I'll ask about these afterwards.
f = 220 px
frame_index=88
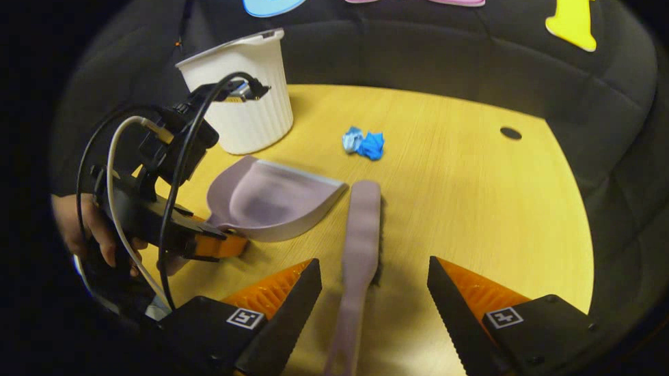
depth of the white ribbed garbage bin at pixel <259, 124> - 412 millimetres
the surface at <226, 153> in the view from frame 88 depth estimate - 465 millimetres
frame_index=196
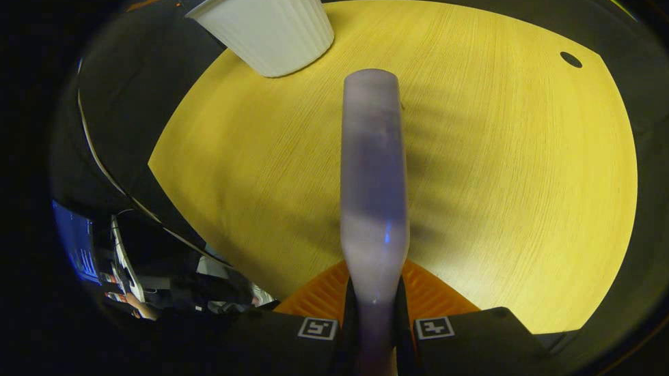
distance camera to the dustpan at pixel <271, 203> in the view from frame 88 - 347 millimetres
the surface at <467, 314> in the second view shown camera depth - 63 millimetres
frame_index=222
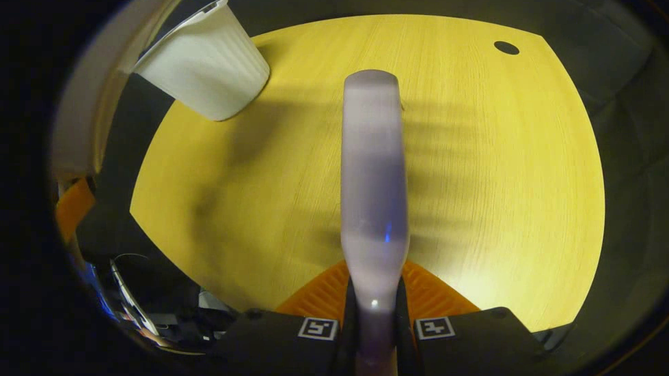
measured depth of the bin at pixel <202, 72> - 235 millimetres
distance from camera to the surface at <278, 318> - 74 millimetres
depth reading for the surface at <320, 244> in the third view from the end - 285 millimetres
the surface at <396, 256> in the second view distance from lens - 98 millimetres
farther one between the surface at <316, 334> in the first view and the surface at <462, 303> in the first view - the surface at <316, 334> in the first view
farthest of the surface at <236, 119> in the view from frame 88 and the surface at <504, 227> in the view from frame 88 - the surface at <236, 119> in the view from frame 88
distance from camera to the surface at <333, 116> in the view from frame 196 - 242 millimetres
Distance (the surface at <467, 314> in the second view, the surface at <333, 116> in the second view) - 243 millimetres
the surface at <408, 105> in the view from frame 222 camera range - 231 millimetres
